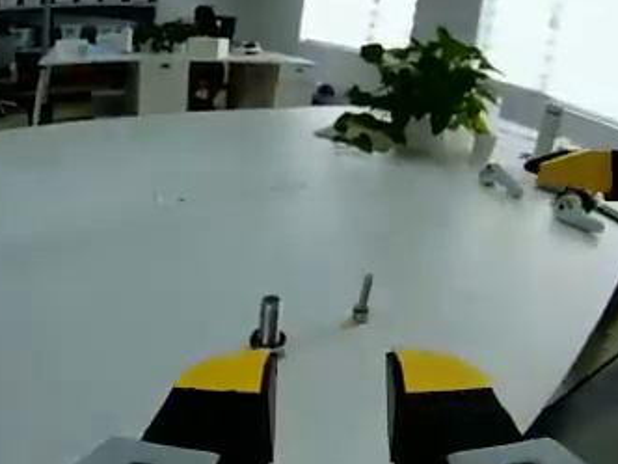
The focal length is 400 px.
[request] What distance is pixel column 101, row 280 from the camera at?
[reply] 436mm
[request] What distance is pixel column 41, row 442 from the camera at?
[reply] 236mm
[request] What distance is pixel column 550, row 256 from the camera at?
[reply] 628mm
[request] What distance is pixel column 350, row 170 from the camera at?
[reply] 889mm
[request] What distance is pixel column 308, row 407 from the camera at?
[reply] 331mm
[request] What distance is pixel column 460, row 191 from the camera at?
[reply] 867mm
